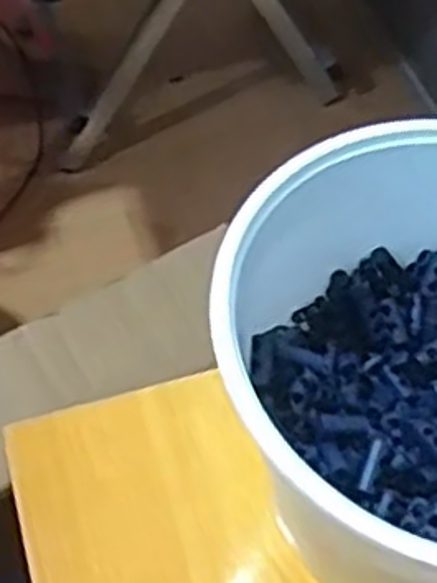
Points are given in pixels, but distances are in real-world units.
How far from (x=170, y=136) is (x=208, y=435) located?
0.793m

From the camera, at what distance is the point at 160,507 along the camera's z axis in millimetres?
392

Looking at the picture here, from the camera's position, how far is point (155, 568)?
1.246 feet

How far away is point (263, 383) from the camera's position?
1.141ft

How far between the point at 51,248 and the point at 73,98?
9.86 inches

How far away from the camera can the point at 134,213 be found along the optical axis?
1108 mm

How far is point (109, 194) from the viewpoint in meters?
1.135

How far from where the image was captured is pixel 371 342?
0.398 metres

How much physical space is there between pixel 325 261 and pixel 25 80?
3.008 feet

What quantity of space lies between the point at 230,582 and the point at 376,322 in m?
0.111

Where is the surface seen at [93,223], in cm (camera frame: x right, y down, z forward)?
(-13.9, -7.5, 110.7)

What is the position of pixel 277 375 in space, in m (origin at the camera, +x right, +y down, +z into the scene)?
(0.021, 0.029, 0.352)

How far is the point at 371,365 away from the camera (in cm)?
39.5

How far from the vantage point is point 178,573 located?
0.380 metres

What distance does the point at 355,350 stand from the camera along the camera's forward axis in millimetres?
399

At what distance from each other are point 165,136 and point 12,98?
0.215 meters

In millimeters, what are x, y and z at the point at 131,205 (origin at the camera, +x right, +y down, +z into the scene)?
(-97, -96, 1108)
